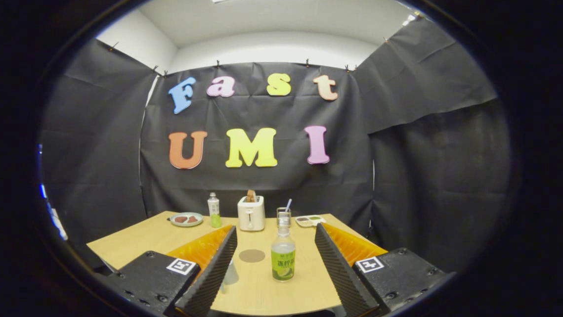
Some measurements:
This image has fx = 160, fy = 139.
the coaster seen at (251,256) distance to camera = 46cm
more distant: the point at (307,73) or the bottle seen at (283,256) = the point at (307,73)
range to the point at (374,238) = 89cm
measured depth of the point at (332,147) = 109cm
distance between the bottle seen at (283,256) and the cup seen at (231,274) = 17cm
